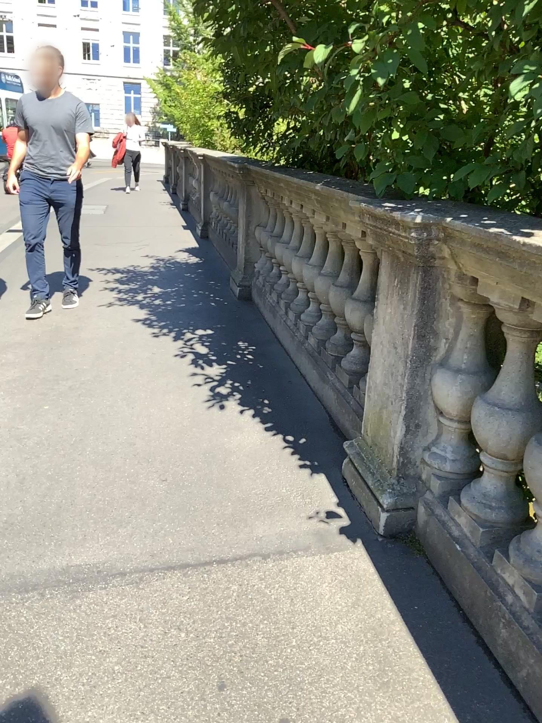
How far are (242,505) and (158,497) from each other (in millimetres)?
317

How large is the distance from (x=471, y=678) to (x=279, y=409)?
162 cm

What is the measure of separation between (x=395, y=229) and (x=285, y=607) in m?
1.18

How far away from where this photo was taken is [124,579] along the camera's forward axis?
1.82m

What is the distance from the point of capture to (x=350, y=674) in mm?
1506

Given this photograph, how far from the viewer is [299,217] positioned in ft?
11.7

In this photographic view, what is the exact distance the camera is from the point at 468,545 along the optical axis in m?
1.69

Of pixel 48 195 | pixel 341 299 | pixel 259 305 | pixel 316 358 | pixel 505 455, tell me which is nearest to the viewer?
pixel 505 455

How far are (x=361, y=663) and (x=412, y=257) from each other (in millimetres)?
1142

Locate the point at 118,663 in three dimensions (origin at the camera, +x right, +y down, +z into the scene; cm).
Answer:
(-39, 77, 153)

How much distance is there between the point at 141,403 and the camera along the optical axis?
2977mm

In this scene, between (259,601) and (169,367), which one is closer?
(259,601)

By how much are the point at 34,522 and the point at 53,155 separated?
9.55 ft

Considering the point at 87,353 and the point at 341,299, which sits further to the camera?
the point at 87,353

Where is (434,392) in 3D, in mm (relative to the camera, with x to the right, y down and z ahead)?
(520, 106, 1927)

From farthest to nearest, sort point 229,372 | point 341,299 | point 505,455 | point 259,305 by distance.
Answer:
point 259,305, point 229,372, point 341,299, point 505,455

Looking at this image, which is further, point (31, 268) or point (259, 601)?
point (31, 268)

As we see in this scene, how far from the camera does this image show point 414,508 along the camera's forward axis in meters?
1.95

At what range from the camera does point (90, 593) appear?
1.76 metres

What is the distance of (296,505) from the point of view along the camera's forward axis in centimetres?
219

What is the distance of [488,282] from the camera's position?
1562mm

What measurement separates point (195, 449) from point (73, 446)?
516 mm

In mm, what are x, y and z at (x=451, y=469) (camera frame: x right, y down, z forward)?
(572, 349, 1921)
